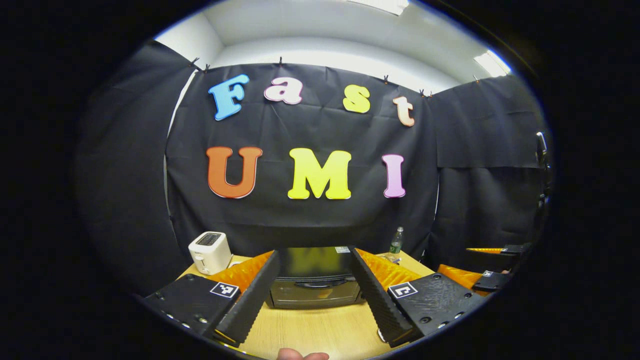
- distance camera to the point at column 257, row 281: 83 millimeters
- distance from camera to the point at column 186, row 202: 611 millimeters
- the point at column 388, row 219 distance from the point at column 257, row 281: 913 millimeters
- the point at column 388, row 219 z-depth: 864 millimeters
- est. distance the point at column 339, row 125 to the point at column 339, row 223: 589 millimeters
